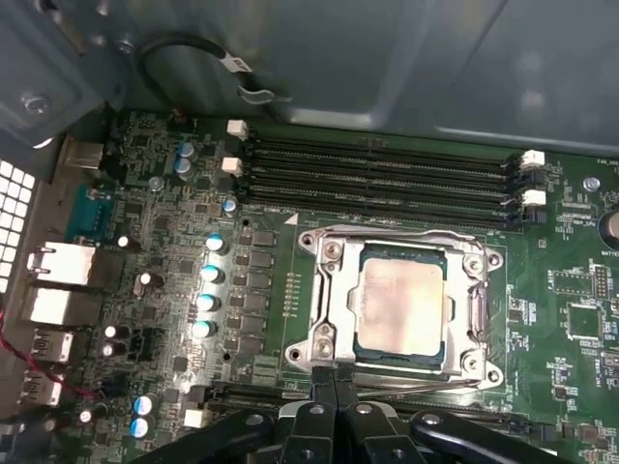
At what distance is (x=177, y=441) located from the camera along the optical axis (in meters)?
0.090

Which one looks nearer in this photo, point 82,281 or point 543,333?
point 82,281

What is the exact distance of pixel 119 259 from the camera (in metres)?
0.187

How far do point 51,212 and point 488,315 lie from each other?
210 millimetres

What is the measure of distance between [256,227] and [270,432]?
110mm

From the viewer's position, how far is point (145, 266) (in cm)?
19.0

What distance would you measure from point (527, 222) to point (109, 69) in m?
0.198

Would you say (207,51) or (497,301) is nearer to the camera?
(207,51)

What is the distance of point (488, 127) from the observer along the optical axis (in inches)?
7.62

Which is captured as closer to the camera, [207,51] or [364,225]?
[207,51]

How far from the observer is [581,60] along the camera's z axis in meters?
0.142

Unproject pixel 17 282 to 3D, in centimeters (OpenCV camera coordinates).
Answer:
(-11.8, 1.9, 15.4)

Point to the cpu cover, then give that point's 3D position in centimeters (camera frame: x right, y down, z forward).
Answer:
(329, 281), at (1.1, 2.2, 18.5)

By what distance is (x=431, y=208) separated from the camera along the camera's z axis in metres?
0.196

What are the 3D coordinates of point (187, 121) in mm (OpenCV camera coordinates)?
(-65, -62, 207)

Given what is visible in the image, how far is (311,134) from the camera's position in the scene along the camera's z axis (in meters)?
0.206

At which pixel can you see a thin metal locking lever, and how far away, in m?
(426, 386), 0.177 m

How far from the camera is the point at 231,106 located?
19.9 cm

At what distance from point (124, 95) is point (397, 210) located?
0.151m
